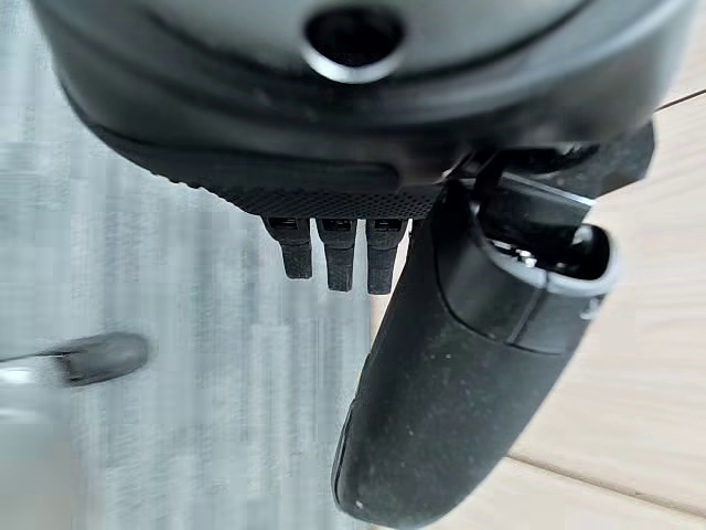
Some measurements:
Give the 3D distance separating the spot at pixel (468, 50) and the spot at pixel (348, 314). I need it in centimetres. Answer in JSON.
Answer:
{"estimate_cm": 73.0}
What distance separates the spot at pixel (348, 314) from the camera in centimetres? Answer in JSON.
Answer:
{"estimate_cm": 76.3}
I want to know how far the spot at pixel (319, 314) is from the camera. I need it in centimetres. Answer in JSON.
Answer:
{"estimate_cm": 71.8}
Work out how far the spot at pixel (468, 50) is from the camera's viewpoint. I need it in centimetres. Answer in JSON.
Answer:
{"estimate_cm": 4.5}
Kindly provide the distance between the spot at pixel (88, 395) and the spot at pixel (11, 103). I need it in centimetres. Answer in JSON.
Answer:
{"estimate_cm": 42.3}
